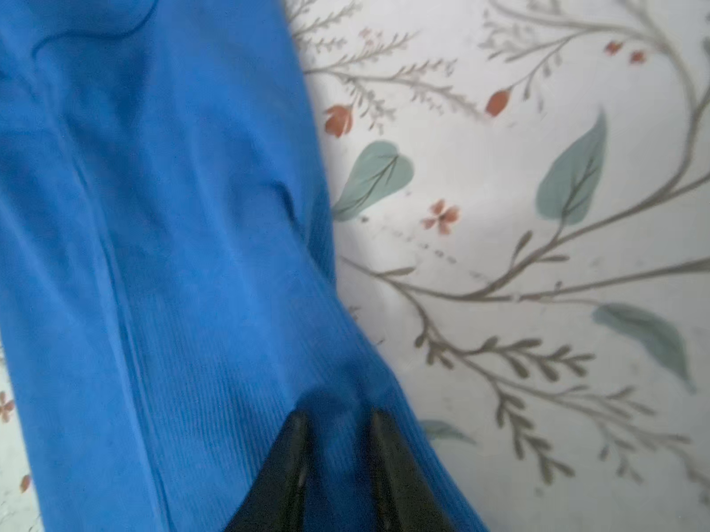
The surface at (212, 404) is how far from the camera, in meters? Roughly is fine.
Approximately 0.10 m

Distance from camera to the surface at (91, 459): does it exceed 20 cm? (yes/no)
No

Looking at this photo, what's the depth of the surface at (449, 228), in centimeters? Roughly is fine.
Approximately 10 cm

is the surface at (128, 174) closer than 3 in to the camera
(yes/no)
No

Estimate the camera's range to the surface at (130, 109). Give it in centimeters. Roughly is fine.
Approximately 11 cm

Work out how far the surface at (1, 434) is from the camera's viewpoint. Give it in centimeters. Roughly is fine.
Approximately 13 cm

